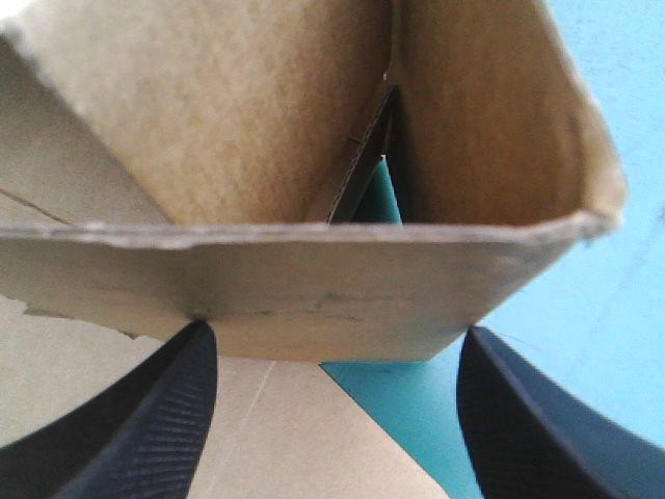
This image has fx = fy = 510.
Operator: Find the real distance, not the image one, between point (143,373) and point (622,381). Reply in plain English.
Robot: They're about 0.205 m apart.
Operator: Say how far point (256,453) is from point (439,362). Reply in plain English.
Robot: It's about 0.089 m.
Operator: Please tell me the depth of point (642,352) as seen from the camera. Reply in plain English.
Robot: Estimated at 0.221 m.
